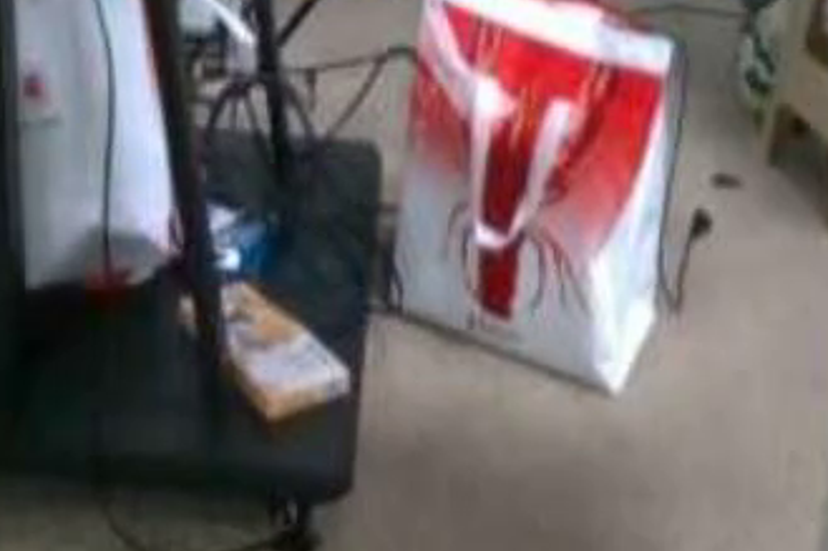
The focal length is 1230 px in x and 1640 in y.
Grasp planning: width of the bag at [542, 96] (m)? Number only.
0.29

